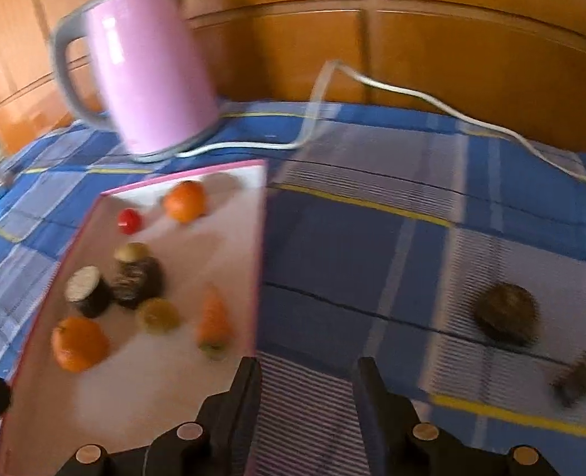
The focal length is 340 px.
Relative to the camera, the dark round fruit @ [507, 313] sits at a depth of 18.0 cm.
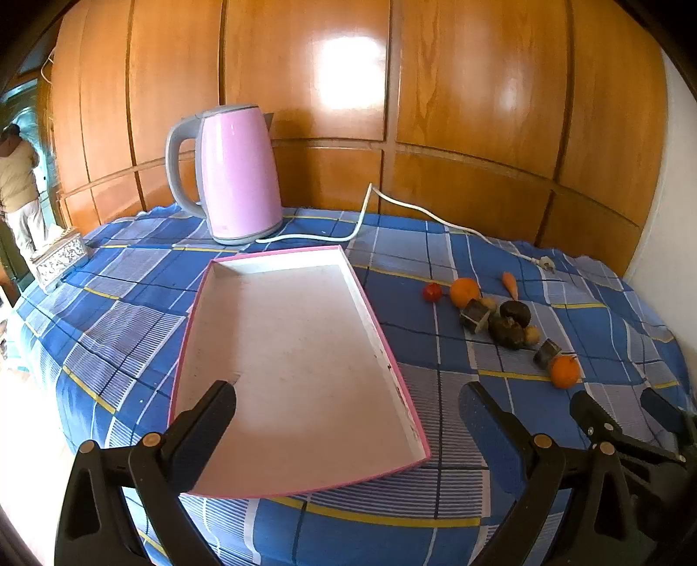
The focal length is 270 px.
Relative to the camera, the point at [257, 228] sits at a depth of 43.2 cm.
